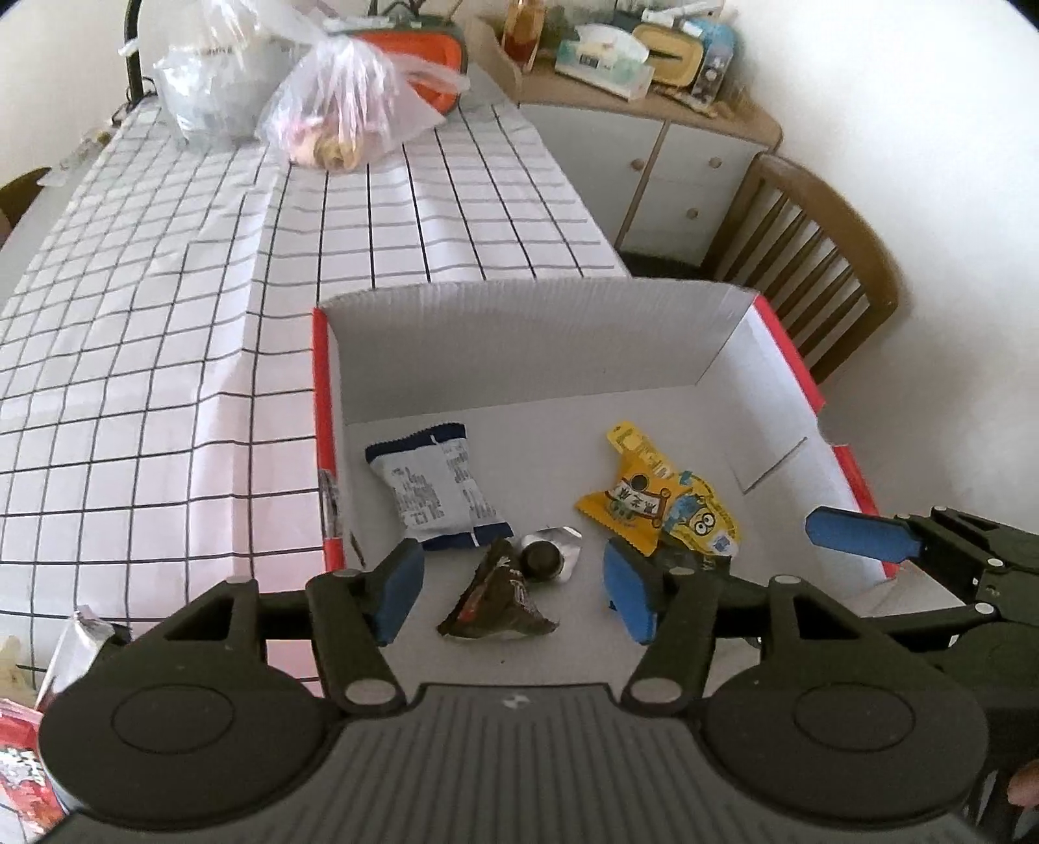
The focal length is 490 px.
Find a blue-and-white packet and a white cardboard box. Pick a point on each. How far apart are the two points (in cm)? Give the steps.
Blue-and-white packet: at (435, 487), depth ≈ 27.5 cm
White cardboard box: at (519, 343), depth ≈ 28.5 cm
Gap in the image plane ≈ 9.7 cm
Depth gap = 28.5 − 27.5 = 1.0 cm
Straight-line distance = √(gap in the image plane² + depth gap²) = √(9.7² + 1.0²) = 9.8 cm
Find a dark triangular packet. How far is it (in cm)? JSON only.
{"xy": [496, 600], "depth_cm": 23.2}
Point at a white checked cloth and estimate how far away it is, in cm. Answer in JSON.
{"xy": [162, 324], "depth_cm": 32.3}
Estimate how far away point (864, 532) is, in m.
0.166
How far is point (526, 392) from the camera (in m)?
0.329
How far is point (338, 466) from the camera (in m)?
0.197
